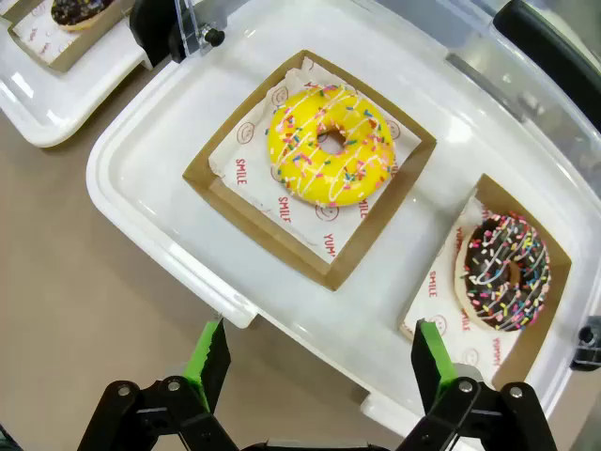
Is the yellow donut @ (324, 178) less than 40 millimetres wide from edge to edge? no
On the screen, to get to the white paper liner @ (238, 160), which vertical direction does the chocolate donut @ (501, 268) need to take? up
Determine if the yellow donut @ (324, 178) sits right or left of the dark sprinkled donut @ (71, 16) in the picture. right
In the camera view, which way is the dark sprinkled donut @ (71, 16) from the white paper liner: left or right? left
